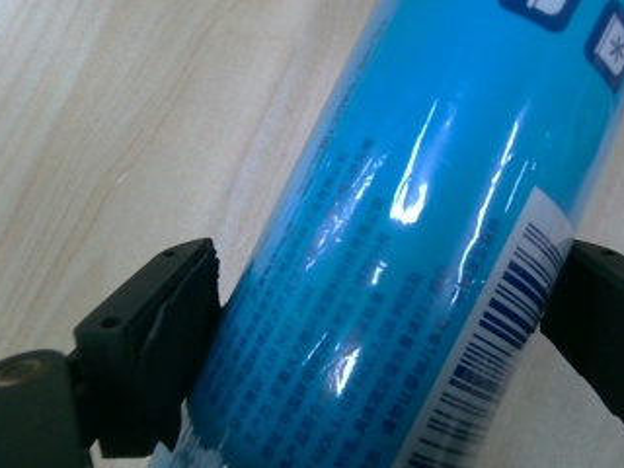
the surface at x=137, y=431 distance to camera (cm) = 6.6
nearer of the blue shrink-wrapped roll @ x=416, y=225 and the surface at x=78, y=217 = blue shrink-wrapped roll @ x=416, y=225
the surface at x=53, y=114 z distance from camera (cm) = 13.5
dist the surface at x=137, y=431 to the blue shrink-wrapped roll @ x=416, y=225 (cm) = 5.4
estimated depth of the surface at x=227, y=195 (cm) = 12.8
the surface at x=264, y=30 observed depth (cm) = 13.2
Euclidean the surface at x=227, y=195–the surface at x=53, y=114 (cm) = 6.0
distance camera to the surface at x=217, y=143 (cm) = 13.0
